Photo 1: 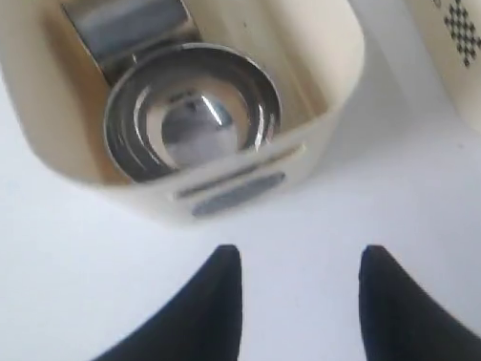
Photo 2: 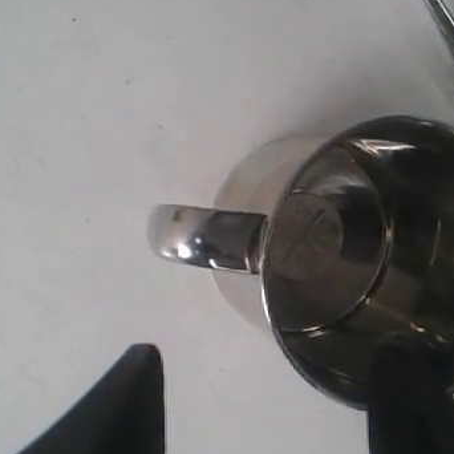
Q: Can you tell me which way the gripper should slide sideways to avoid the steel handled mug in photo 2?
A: left
